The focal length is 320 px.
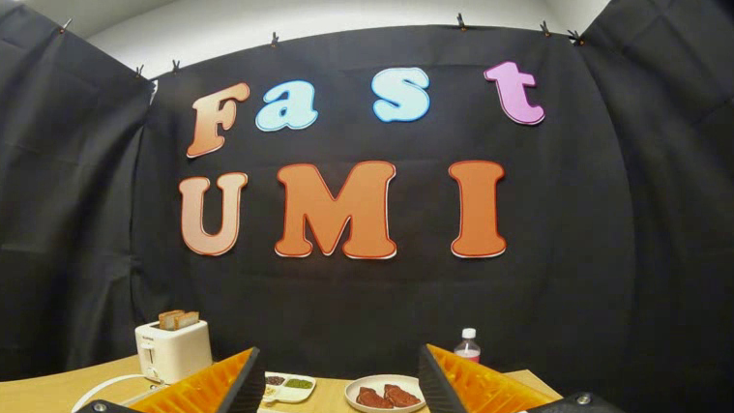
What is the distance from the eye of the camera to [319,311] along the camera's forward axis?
0.815 meters

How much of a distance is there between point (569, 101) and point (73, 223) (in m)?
1.724

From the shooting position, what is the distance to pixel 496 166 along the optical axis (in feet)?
2.717

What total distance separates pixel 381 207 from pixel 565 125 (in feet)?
2.158

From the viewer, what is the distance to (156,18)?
1527 millimetres

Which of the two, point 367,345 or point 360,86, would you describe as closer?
point 367,345

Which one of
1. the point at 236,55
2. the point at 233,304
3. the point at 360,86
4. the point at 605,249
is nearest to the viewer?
the point at 605,249

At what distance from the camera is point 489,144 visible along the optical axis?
849mm

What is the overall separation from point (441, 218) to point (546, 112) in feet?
1.737

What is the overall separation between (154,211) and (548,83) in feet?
4.901

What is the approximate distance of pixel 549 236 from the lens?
0.765 meters

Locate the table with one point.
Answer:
(30, 412)

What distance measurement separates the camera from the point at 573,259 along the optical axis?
73.3 centimetres

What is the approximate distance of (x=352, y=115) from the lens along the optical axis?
940mm

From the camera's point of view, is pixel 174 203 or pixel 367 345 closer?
pixel 367 345

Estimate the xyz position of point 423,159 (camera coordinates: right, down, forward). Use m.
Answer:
(0.158, -0.152, 0.868)

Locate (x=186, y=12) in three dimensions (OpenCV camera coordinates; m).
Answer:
(-1.170, -1.554, 1.483)

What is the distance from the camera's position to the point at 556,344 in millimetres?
687
